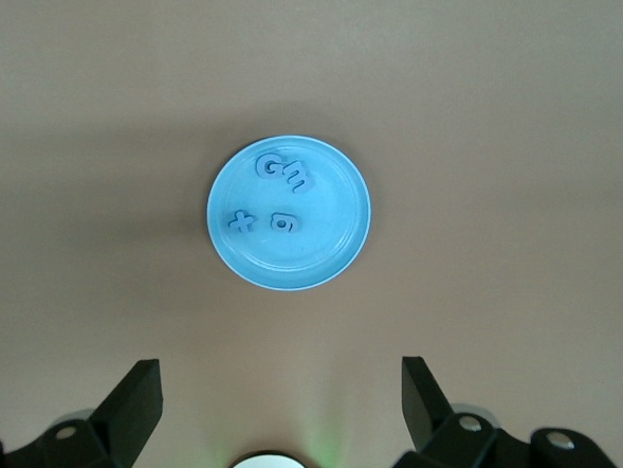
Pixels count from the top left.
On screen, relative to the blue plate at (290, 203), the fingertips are lower.
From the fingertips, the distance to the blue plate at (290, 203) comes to 0.356 meters.
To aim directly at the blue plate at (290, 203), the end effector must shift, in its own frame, up.
